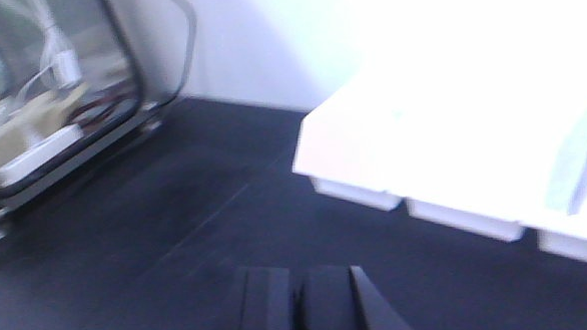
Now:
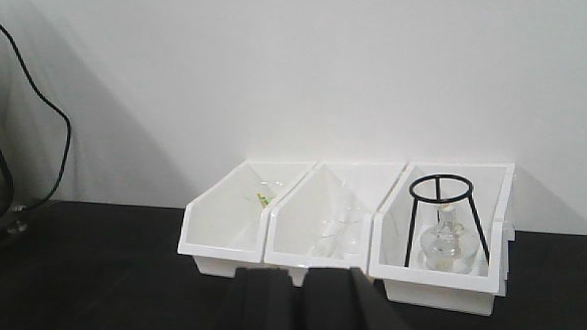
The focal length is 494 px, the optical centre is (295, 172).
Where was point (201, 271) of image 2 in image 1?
[318, 191]
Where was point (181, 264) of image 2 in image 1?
[298, 181]
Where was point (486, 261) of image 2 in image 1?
out of view
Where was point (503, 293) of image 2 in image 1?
out of view
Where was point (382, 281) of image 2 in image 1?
[535, 230]
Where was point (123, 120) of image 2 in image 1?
[243, 12]
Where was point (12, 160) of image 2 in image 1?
[143, 53]
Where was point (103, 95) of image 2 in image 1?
out of view
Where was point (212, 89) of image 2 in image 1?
out of view
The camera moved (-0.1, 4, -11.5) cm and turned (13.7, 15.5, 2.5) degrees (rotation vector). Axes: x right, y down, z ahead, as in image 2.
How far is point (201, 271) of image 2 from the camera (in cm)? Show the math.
Match in image 1: (318, 191)
Lens distortion: small
With the camera's turn undone = (318, 191) rotated by (-13.7, -15.5, -2.5) degrees = (184, 317)
Disparity in y = 317 - 271 = 46 px
Pixels from centre = 317 - 172 = 145 px
Depth = (focal length * move down - pixels from centre * move ahead) / disparity = (494 * 4 - 145 * (-11.5)) / 46 = (1976 - (-1667.5)) / 46 = 3643.5 / 46 = 79.2 cm
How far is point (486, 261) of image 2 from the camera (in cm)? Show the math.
Match in image 1: out of view, so can't triangulate
Depth ~ 65.8 cm
